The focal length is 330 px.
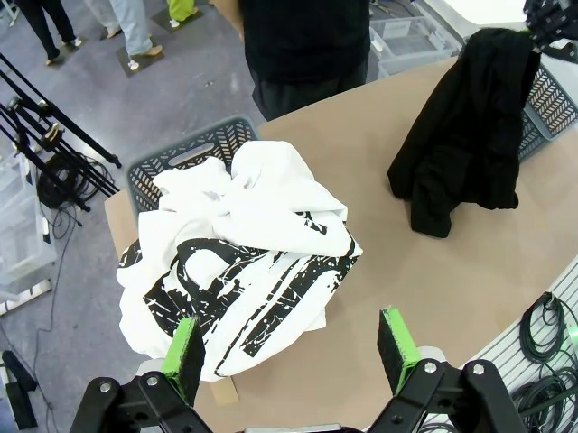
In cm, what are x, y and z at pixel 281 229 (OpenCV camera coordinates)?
(-0.7, 1.3, 34.6)

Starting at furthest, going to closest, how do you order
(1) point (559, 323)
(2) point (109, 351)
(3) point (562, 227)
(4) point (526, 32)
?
(2) point (109, 351) > (1) point (559, 323) > (3) point (562, 227) > (4) point (526, 32)

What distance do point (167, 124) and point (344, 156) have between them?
1.401 metres

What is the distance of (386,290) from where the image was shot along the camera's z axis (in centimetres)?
53.6

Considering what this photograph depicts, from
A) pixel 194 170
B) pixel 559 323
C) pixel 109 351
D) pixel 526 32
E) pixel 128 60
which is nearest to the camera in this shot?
pixel 526 32

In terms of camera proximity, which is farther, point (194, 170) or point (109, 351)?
point (109, 351)

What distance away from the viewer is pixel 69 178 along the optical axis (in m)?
1.588

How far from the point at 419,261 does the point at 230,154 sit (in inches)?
15.43

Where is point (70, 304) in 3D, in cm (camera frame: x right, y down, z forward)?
(-111.5, 44.6, 137.9)

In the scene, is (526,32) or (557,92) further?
(557,92)

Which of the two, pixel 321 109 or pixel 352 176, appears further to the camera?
pixel 321 109

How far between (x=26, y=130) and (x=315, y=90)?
1.054 metres

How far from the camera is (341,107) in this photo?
0.660 meters

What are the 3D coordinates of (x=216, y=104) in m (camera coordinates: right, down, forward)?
(-0.405, -0.640, 1.741)

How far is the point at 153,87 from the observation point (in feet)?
5.900

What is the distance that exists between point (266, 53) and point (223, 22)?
165.6 cm

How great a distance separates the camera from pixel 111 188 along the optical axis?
1.373m

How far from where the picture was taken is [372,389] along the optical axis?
483 mm

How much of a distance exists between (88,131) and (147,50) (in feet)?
2.131

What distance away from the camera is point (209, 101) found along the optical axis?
5.731ft

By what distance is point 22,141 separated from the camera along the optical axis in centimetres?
90.4

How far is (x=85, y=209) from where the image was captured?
1501 mm

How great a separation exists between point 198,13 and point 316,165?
213.6 cm
